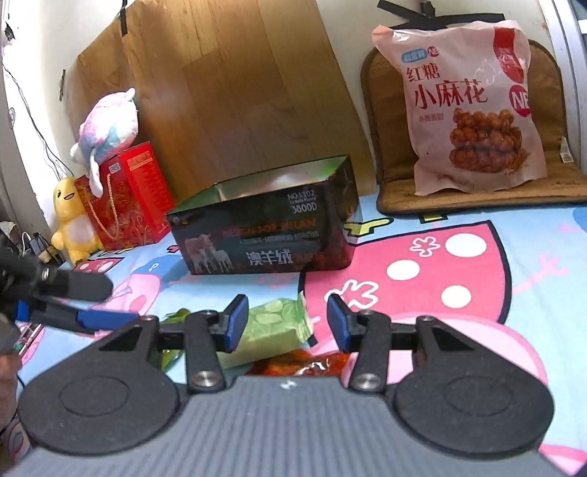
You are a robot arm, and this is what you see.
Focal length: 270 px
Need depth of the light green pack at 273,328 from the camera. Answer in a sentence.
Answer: The scene depth at the light green pack at 273,328 is 145 mm.
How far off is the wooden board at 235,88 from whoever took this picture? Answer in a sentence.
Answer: The distance between the lens and the wooden board at 235,88 is 394 mm.
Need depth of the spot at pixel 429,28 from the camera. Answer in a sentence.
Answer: The scene depth at the spot at pixel 429,28 is 276 mm.
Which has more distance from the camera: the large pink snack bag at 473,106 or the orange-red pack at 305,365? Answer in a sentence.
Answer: From the camera's viewpoint, the farther of the orange-red pack at 305,365 and the large pink snack bag at 473,106 is the large pink snack bag.
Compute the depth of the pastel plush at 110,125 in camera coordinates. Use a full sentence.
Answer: The camera's distance to the pastel plush at 110,125 comes out to 404 mm.
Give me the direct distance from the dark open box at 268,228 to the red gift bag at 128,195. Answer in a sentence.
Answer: Between the dark open box at 268,228 and the red gift bag at 128,195, the distance is 366 mm.
